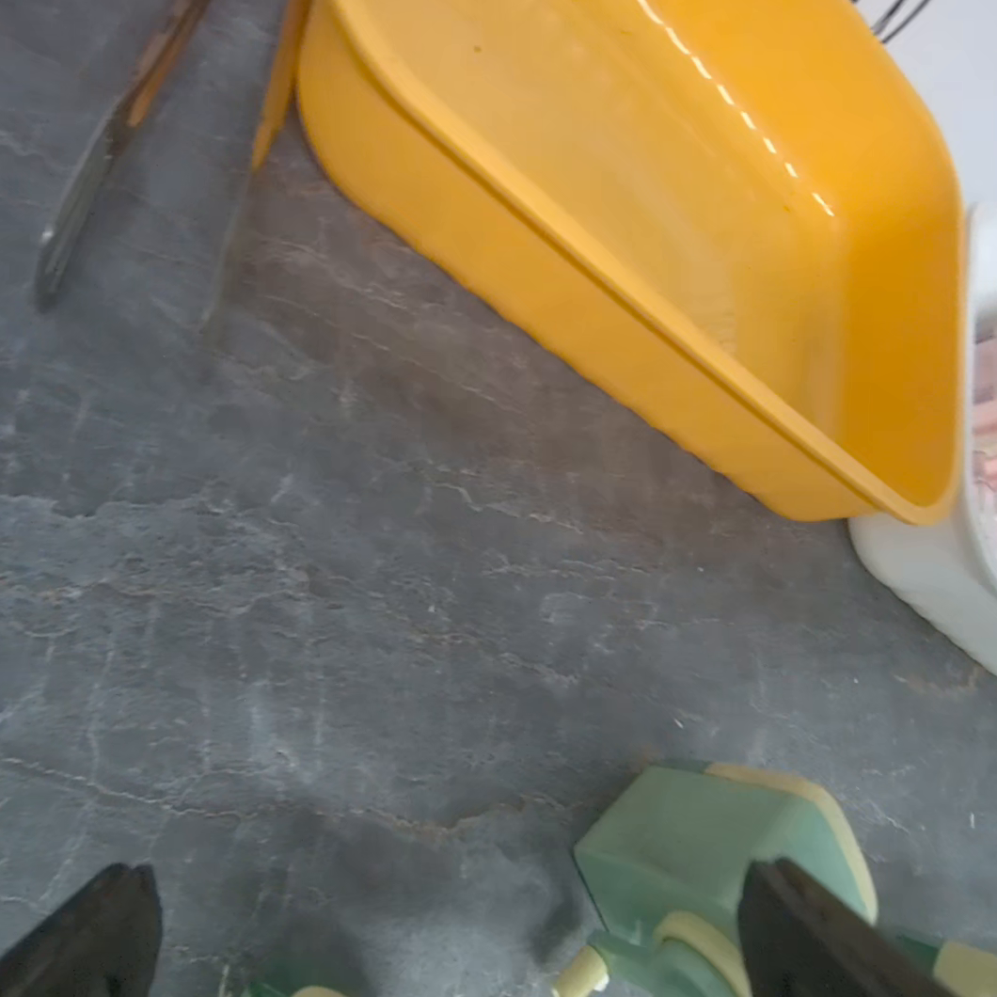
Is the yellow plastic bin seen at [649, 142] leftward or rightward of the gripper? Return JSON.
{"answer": "right"}
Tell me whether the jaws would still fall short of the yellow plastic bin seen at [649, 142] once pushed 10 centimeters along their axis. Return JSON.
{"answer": true}
